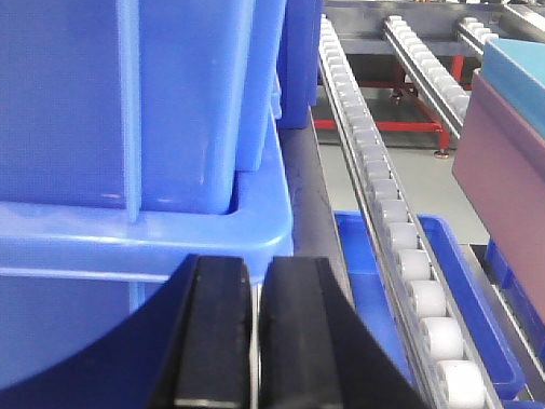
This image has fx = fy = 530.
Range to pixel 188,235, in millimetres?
175
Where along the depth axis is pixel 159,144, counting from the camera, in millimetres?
178
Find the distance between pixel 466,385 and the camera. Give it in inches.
13.8
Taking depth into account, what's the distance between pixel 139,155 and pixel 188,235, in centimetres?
3.2
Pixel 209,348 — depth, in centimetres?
8.6
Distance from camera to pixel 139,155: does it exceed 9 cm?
Yes.
